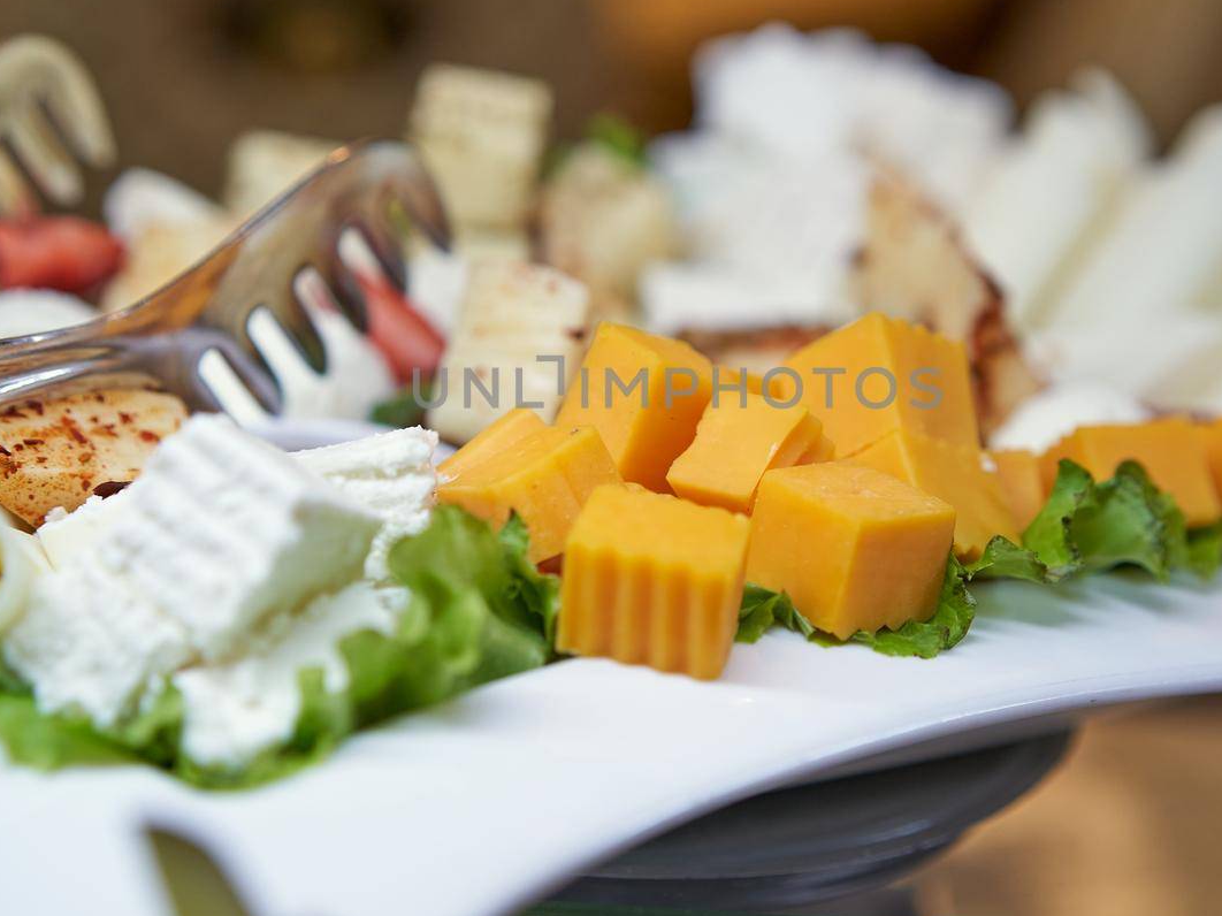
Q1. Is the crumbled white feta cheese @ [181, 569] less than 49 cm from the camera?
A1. Yep.

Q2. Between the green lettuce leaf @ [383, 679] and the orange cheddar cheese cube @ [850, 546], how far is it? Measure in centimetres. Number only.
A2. 6.5

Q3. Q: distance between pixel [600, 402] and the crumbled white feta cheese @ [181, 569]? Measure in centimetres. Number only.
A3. 7.7

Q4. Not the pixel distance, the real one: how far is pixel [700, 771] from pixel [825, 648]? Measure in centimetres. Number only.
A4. 3.9

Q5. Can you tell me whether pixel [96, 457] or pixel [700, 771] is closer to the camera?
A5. pixel [700, 771]

